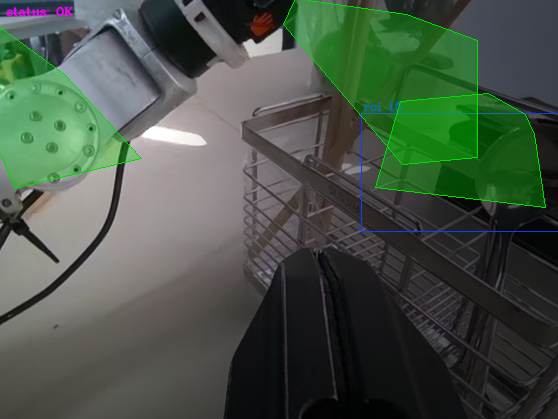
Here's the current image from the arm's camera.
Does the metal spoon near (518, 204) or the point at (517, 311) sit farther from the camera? the metal spoon near (518, 204)
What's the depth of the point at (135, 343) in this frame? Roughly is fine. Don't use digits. thirty-one centimetres
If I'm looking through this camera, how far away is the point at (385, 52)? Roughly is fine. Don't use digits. fifty-nine centimetres
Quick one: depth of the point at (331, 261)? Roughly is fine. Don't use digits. eight centimetres
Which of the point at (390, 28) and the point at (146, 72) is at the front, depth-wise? the point at (146, 72)
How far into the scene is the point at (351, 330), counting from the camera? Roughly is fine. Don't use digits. seven centimetres
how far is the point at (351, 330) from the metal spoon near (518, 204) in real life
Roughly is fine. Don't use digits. nineteen centimetres
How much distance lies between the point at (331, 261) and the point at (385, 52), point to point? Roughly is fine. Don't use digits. fifty-six centimetres
